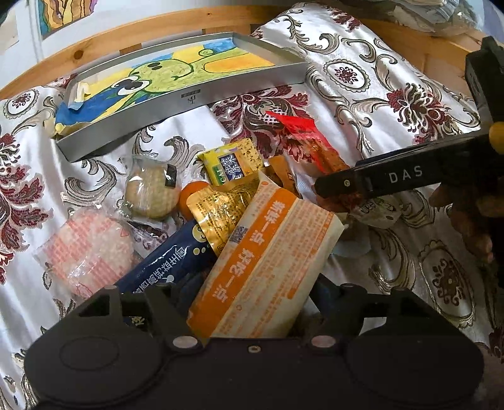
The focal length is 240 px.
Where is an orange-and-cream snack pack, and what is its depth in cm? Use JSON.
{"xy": [265, 261], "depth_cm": 12.1}
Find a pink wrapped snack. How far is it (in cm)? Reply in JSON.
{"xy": [89, 249], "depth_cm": 14.7}
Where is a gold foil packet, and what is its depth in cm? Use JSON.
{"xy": [214, 211], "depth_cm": 16.3}
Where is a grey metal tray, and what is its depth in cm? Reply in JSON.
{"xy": [188, 101], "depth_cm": 24.2}
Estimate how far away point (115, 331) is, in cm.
5.7
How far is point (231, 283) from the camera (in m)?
0.115
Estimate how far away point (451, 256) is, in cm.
15.6
